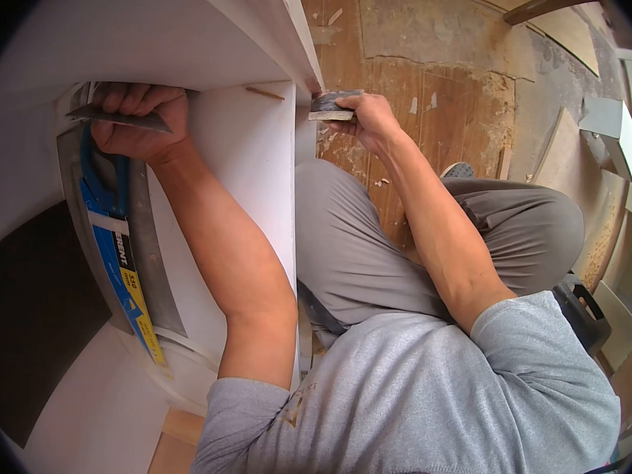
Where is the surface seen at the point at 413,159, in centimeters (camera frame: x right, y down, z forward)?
(14.4, -11.6, 32.9)

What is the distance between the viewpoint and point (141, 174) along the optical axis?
29.5 cm

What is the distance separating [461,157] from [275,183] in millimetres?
648

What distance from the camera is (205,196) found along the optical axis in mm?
255

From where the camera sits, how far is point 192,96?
0.247m

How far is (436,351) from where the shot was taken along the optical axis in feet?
0.770

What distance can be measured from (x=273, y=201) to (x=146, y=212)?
0.734ft

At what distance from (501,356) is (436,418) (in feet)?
0.307

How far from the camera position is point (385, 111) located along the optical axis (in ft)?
1.123

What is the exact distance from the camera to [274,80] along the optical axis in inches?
9.44

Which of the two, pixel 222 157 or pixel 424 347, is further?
pixel 222 157

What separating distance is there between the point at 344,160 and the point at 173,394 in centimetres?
98.6

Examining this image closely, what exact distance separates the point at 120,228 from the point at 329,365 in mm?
402

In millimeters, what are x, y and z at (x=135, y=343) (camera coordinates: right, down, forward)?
(-522, 298, 503)

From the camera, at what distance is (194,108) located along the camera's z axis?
0.249 metres

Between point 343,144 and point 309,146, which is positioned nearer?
point 309,146

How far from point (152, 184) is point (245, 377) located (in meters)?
0.307

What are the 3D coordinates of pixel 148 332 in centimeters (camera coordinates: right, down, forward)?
(-38.6, 21.3, 42.9)

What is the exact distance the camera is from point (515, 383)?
0.424ft

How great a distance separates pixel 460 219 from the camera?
297mm

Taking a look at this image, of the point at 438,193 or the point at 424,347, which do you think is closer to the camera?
the point at 424,347

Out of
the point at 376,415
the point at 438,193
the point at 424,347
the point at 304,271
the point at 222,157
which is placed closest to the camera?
the point at 376,415

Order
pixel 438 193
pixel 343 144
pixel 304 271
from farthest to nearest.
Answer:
pixel 343 144 → pixel 304 271 → pixel 438 193
